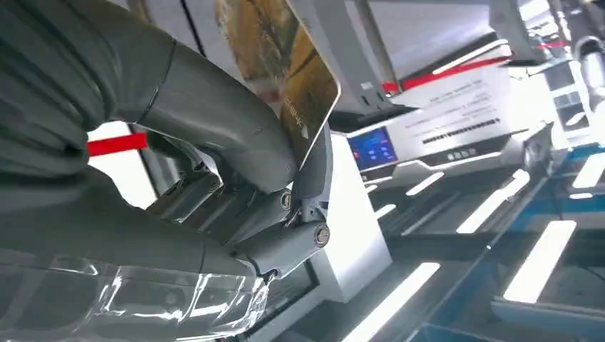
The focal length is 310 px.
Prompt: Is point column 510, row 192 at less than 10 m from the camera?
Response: Yes

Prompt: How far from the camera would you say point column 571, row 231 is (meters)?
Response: Roughly 2.93 m

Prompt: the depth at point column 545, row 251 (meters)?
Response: Roughly 2.74 m

